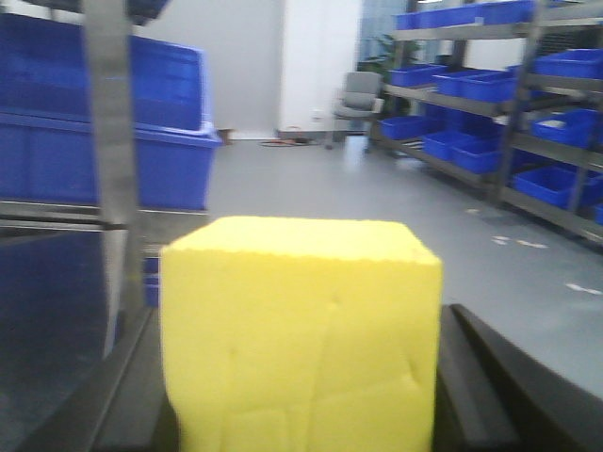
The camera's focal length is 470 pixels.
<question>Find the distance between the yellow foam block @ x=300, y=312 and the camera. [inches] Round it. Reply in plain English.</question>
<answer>The image puts the yellow foam block @ x=300, y=312 at a depth of 3 in.</answer>
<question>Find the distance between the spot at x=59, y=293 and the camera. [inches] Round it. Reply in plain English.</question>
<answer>The image puts the spot at x=59, y=293 at a depth of 24 in.</answer>
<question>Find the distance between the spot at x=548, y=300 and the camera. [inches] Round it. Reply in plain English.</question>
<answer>The image puts the spot at x=548, y=300 at a depth of 90 in.</answer>
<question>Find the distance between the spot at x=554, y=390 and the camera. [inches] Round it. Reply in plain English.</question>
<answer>The image puts the spot at x=554, y=390 at a depth of 3 in.</answer>
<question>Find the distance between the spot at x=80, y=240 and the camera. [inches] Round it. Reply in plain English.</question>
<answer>The image puts the spot at x=80, y=240 at a depth of 29 in.</answer>
